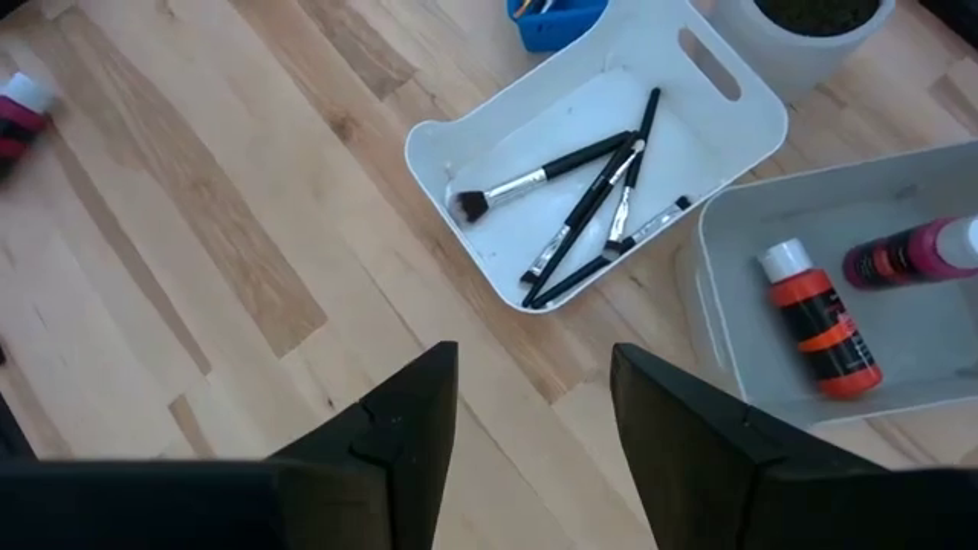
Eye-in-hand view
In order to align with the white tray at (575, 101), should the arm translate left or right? right
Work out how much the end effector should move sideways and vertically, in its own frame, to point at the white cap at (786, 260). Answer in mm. 179 mm right / 44 mm down
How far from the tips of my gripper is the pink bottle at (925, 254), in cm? about 27.7 cm
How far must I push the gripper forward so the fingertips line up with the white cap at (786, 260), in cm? about 20.4 cm
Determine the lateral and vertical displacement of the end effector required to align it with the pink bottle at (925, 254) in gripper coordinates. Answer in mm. 225 mm right / 26 mm down
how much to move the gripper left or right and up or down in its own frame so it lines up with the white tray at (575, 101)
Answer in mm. 53 mm right / 49 mm up
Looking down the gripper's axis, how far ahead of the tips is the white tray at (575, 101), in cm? about 30.0 cm
